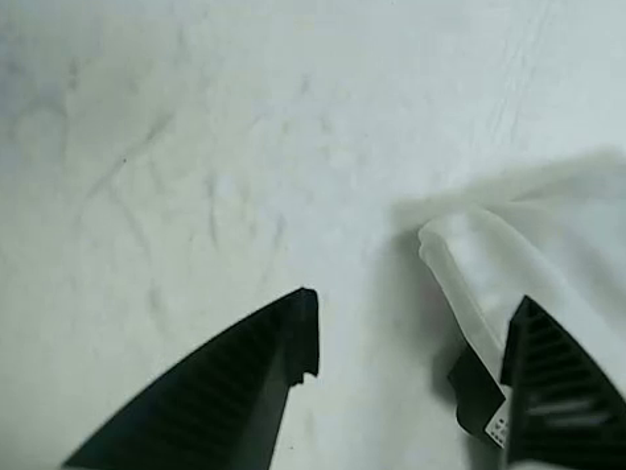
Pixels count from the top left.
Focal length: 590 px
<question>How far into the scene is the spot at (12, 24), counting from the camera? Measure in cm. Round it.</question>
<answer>Roughly 30 cm from the viewpoint.</answer>
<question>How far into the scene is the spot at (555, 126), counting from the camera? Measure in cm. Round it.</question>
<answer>Roughly 32 cm from the viewpoint.</answer>
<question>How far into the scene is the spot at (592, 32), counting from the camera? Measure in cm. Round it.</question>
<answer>Roughly 32 cm from the viewpoint.</answer>
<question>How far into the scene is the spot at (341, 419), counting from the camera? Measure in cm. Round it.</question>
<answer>Roughly 30 cm from the viewpoint.</answer>
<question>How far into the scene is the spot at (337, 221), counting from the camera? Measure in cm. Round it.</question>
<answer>Roughly 31 cm from the viewpoint.</answer>
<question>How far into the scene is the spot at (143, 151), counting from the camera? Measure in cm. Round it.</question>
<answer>Roughly 30 cm from the viewpoint.</answer>
